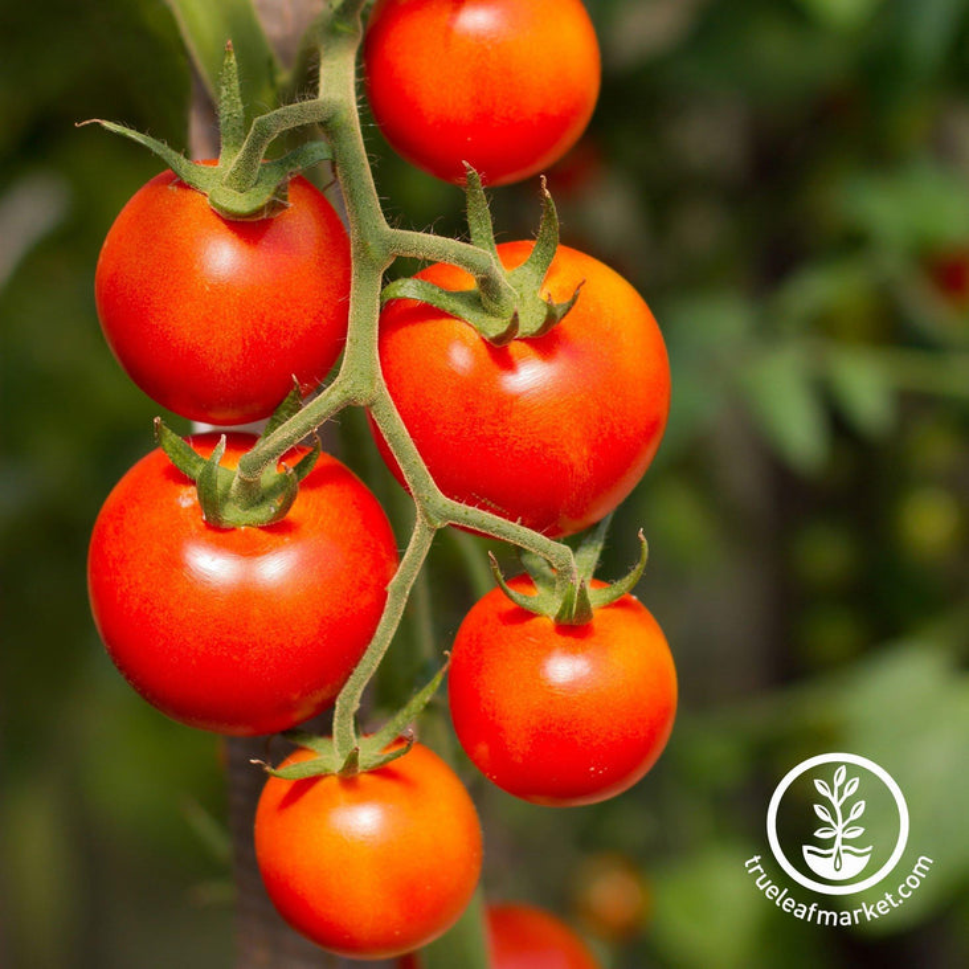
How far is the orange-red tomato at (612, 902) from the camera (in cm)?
85.1
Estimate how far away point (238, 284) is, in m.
0.33
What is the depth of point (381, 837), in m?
0.34
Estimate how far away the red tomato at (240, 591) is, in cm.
33.7
